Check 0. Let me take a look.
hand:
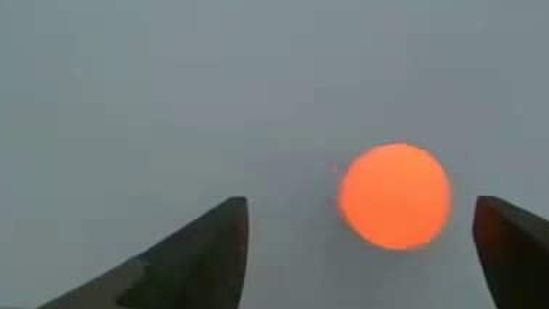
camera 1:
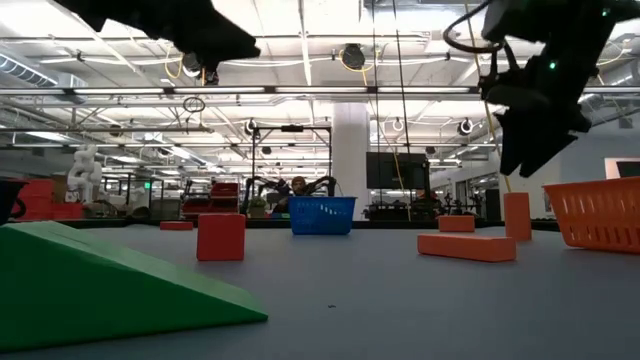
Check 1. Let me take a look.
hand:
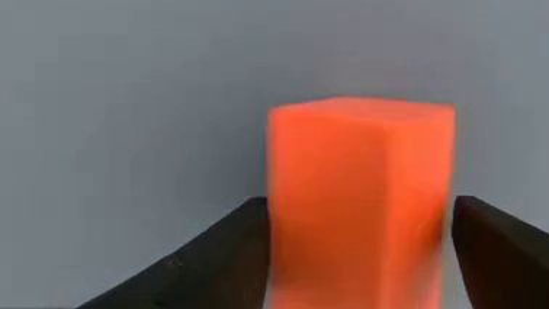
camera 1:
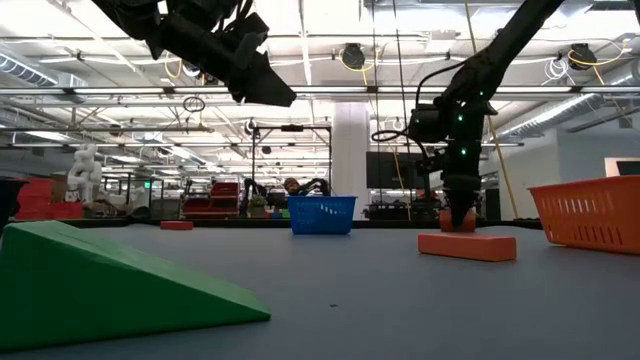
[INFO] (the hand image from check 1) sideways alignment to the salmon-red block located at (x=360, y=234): 0.2 centimetres left
